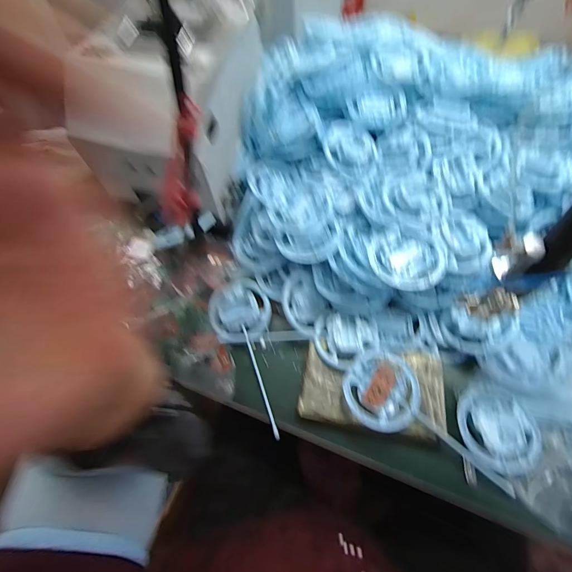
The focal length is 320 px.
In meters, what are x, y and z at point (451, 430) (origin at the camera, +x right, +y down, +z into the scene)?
(0.230, 0.200, 0.439)

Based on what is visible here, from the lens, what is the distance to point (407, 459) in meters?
0.45

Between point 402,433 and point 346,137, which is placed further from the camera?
point 346,137

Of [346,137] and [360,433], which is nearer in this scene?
[360,433]

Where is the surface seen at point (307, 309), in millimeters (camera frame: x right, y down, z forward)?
(35, 38, 522)

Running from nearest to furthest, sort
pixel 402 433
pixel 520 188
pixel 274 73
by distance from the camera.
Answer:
pixel 402 433 < pixel 520 188 < pixel 274 73

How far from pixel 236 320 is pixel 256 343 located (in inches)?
2.00

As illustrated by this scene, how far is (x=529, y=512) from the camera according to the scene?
397mm

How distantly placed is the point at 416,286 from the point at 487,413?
0.21 metres

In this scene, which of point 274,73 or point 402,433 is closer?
point 402,433

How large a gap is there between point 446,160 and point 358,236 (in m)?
0.20

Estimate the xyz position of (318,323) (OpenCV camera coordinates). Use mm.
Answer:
(53, 60, 509)

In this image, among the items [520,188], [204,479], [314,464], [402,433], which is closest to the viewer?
[402,433]

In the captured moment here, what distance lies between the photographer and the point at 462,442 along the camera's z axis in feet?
1.42

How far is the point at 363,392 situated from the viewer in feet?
1.46

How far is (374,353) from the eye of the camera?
0.48 metres

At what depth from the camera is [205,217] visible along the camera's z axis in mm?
509

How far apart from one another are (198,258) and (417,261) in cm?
35.8

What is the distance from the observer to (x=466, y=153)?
0.53 metres

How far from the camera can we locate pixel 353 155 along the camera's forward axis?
536 mm

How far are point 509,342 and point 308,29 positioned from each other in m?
0.68

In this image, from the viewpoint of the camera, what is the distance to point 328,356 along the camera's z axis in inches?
19.15

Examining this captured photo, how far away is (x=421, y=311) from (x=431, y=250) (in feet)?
0.36
